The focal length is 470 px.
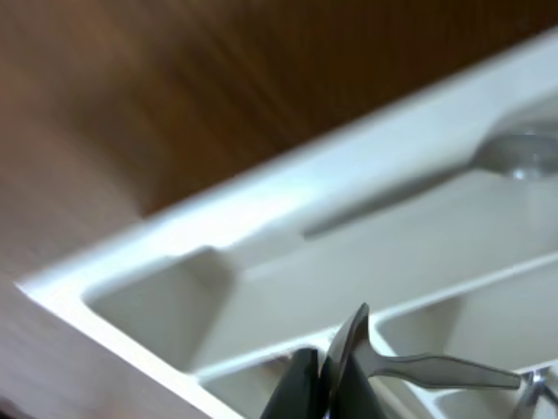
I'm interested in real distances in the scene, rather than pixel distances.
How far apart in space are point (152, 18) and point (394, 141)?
10.1 cm

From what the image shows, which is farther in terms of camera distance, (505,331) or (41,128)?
(505,331)

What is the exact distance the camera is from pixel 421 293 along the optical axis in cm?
19.9

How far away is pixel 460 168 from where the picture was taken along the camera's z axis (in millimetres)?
206

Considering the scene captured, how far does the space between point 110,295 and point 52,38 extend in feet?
0.35

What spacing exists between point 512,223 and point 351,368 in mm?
140

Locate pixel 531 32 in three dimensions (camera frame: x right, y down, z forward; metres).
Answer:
(0.096, -0.067, 0.169)

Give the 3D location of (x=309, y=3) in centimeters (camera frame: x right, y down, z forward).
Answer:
(1.1, -7.5, 17.0)

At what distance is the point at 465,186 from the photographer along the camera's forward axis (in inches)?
8.18

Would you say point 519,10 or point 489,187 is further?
point 489,187

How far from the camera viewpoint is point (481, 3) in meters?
0.16

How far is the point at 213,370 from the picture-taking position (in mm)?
237

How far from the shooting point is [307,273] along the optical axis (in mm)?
235

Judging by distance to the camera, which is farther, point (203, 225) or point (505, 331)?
point (505, 331)

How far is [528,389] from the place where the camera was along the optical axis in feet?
1.06

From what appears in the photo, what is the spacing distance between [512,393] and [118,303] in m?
0.28

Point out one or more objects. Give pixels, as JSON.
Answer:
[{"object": "thin metal utensil", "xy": [445, 370]}]

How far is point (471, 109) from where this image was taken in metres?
0.14
